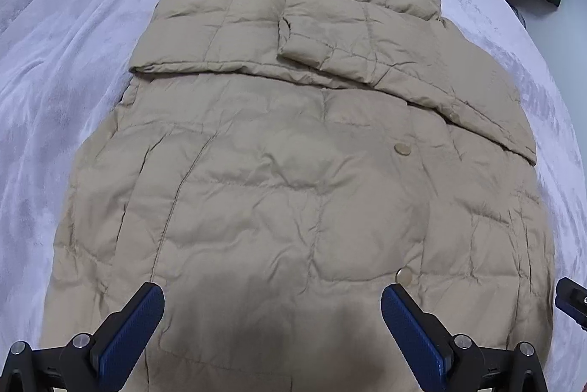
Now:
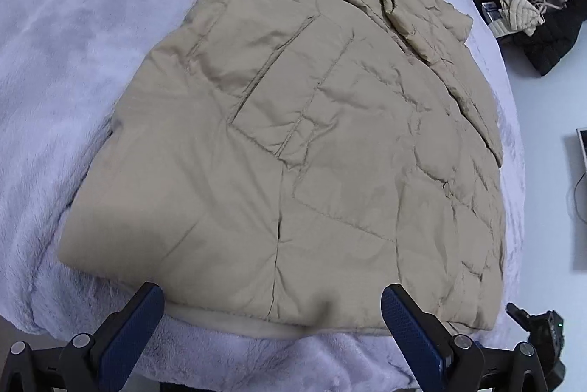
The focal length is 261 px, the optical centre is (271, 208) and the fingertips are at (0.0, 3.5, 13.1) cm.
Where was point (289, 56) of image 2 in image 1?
[129, 217]
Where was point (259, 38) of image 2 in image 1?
[107, 207]
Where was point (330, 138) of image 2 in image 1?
[181, 290]
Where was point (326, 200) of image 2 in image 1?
[187, 348]
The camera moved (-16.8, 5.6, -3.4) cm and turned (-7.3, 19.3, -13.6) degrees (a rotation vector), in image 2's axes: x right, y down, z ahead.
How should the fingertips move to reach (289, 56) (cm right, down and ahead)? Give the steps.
Match in image 1: (129, 217)
Lens distortion: too large to triangulate
Depth ≈ 15.8 cm
Right of the camera ≈ 1.3 cm
Down from the camera ≈ -10.5 cm
From the fingertips = (right, down, depth) - fingertips = (1.3, -10.5, 15.8) - (0.0, 3.5, 13.1) = (1.3, -14.0, 2.7) cm
Between the fingers? no
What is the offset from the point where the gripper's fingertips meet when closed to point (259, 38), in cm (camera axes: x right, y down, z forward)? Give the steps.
Match in image 1: (107, 207)
Lens distortion: too large to triangulate
Depth ≈ 15.0 cm
Right of the camera ≈ -0.8 cm
Down from the camera ≈ -11.5 cm
From the fingertips = (right, down, depth) - fingertips = (-0.8, -11.5, 15.0) - (0.0, 3.5, 13.1) = (-0.8, -15.0, 1.9) cm
Between the fingers? no
